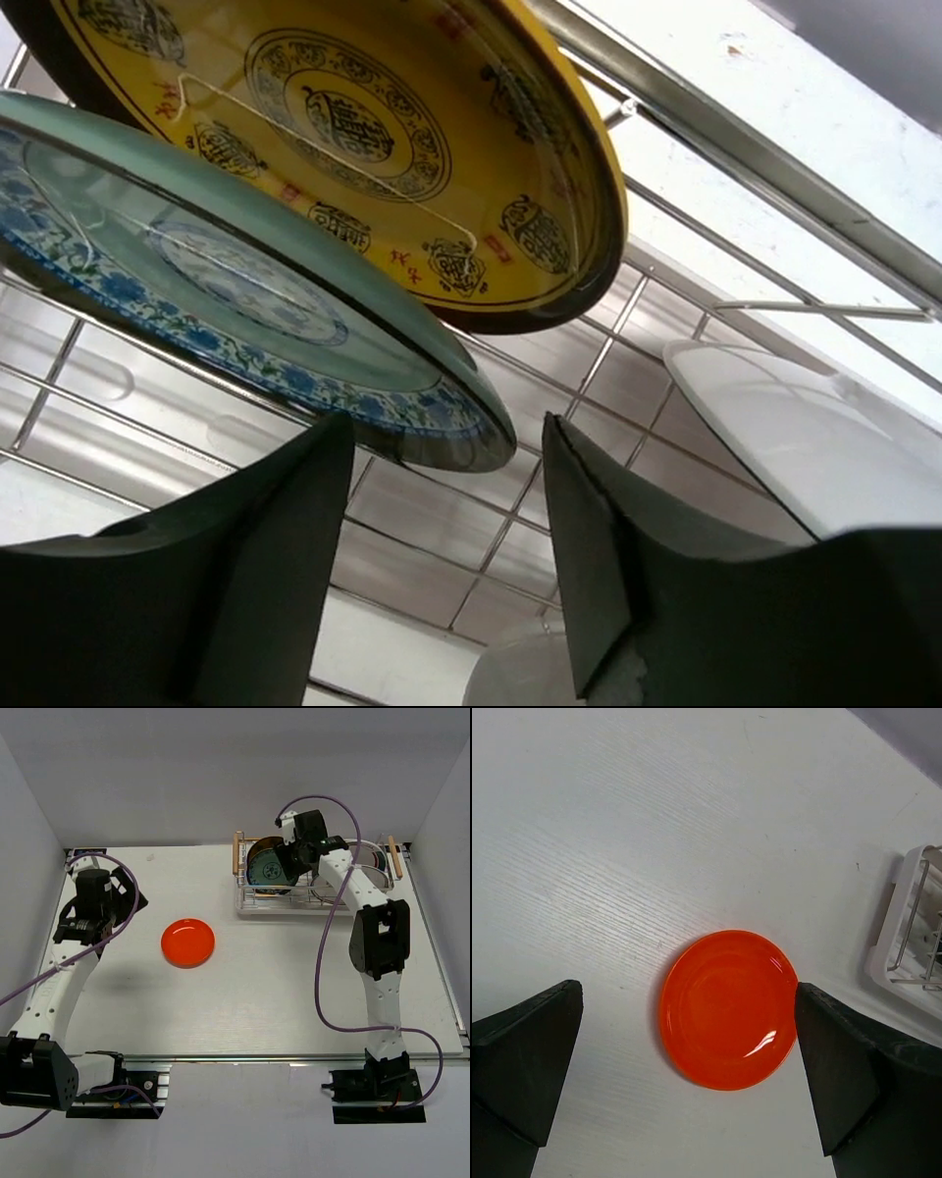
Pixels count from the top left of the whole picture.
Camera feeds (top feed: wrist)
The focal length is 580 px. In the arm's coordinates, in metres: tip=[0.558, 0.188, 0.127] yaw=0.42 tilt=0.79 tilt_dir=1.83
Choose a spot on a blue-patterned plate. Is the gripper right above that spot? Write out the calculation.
Blue-patterned plate: at (250, 318)
Where the gripper would land: (441, 415)
Error right in the picture ≈ -0.054 m
Error up in the picture ≈ 0.026 m
Picture right, in the arm's axes = (cos(yaw), sin(yaw)) = (cos(0.42), sin(0.42)) = (0.913, 0.408)
Picture up, in the arm's axes = (-sin(yaw), cos(yaw)) = (-0.408, 0.913)
Move = error right × picture right + error up × picture up = -0.054 × (0.913, 0.408) + 0.026 × (-0.408, 0.913) = (-0.060, 0.002) m
Goal = tip + move = (0.558, 0.188) + (-0.060, 0.002) = (0.498, 0.190) m
Length of the move = √((-0.060)² + 0.002²) = 0.060 m
Lined up (within 0.02 m)? 0.060 ≥ 0.02, so no
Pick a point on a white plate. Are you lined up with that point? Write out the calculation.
White plate: at (797, 434)
Where the gripper would land: (441, 415)
Error right in the picture ≈ 0.071 m
Error up in the picture ≈ 0.003 m
Picture right, in the arm's axes = (cos(yaw), sin(yaw)) = (cos(0.42), sin(0.42)) = (0.913, 0.408)
Picture up, in the arm's axes = (-sin(yaw), cos(yaw)) = (-0.408, 0.913)
Move = error right × picture right + error up × picture up = 0.071 × (0.913, 0.408) + 0.003 × (-0.408, 0.913) = (0.064, 0.032) m
Goal = tip + move = (0.558, 0.188) + (0.064, 0.032) = (0.622, 0.220) m
Length of the move = √(0.064² + 0.032²) = 0.072 m
Lined up (within 0.02 m)? 0.072 ≥ 0.02, so no
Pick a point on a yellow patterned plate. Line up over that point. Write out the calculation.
Yellow patterned plate: at (367, 140)
Where the gripper would land: (441, 415)
Error right in the picture ≈ -0.020 m
Error up in the picture ≈ 0.071 m
Picture right, in the arm's axes = (cos(yaw), sin(yaw)) = (cos(0.42), sin(0.42)) = (0.913, 0.408)
Picture up, in the arm's axes = (-sin(yaw), cos(yaw)) = (-0.408, 0.913)
Move = error right × picture right + error up × picture up = -0.020 × (0.913, 0.408) + 0.071 × (-0.408, 0.913) = (-0.047, 0.057) m
Goal = tip + move = (0.558, 0.188) + (-0.047, 0.057) = (0.511, 0.245) m
Length of the move = √((-0.047)² + 0.057²) = 0.074 m
Lined up before moving (within 0.02 m)? 0.074 ≥ 0.02, so no
